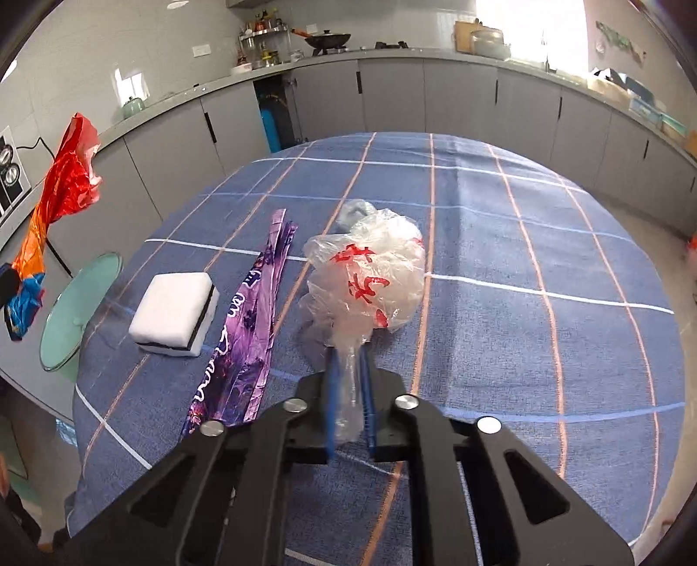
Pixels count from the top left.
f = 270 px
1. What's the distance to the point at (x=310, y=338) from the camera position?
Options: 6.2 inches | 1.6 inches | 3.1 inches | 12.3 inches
6.2 inches
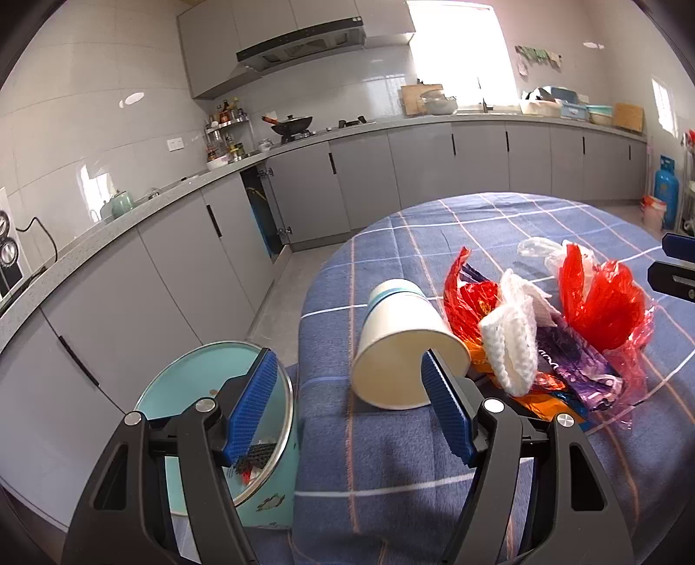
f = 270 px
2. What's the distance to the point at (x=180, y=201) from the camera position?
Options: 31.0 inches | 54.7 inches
31.0 inches
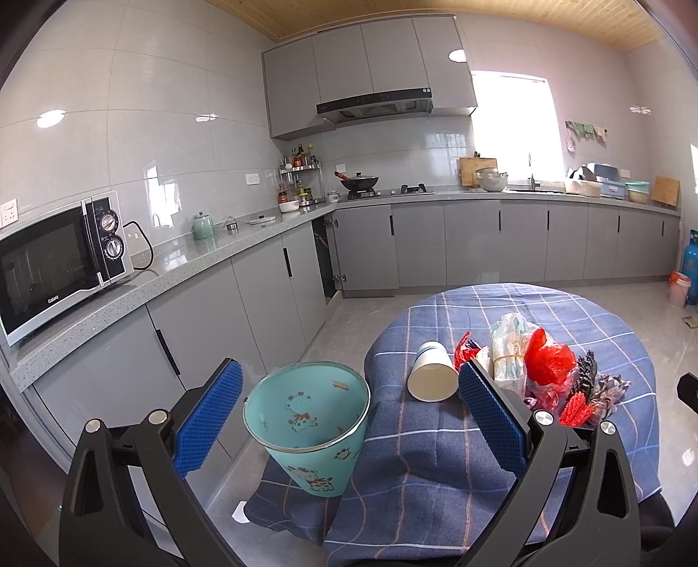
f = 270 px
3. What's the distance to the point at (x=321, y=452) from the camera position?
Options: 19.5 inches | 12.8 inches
12.8 inches
